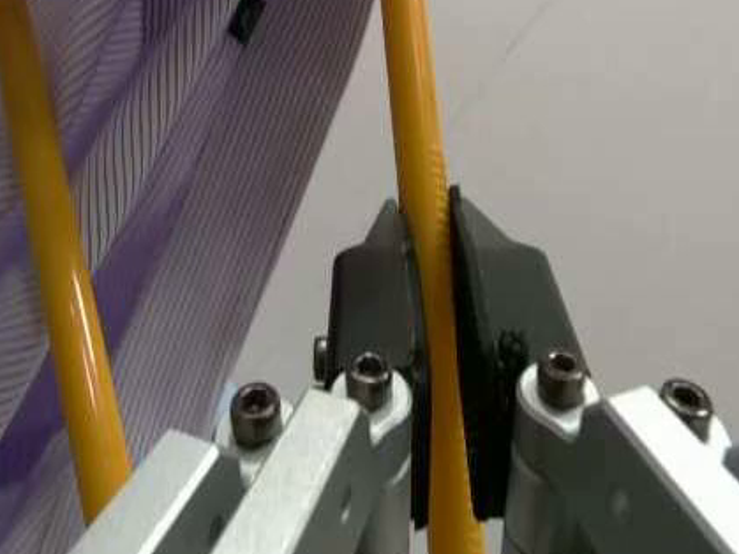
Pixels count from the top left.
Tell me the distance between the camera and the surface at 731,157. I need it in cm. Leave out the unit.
74.6
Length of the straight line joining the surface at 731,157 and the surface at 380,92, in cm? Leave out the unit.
47.0
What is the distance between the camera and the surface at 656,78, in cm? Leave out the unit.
77.4
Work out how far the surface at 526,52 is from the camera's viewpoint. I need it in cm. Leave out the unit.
79.3
